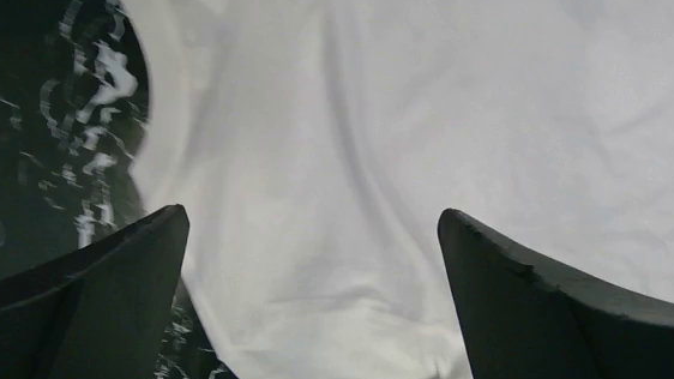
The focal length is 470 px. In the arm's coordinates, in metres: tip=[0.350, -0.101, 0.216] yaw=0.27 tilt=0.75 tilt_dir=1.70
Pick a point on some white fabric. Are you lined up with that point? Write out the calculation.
White fabric: pixel (384, 48)
Going straight down, the gripper lands at: (280, 152)
Gap right in the picture ~ 0.078 m
Gap up in the picture ~ 0.078 m
Picture right, in the arm's axes = (cos(yaw), sin(yaw)) = (cos(0.27), sin(0.27)) = (0.964, 0.267)
Picture up, in the arm's axes = (-sin(yaw), cos(yaw)) = (-0.267, 0.964)
Move = gap right * picture right + gap up * picture up = 0.078 * (0.964, 0.267) + 0.078 * (-0.267, 0.964) = (0.054, 0.096) m
New position = tip + move = (0.350, -0.101) + (0.054, 0.096) = (0.404, -0.005) m
Distance to move = sqrt(0.054**2 + 0.096**2) = 0.110 m
Lined up (within 0.02 m)? 0.110 >= 0.02, so no
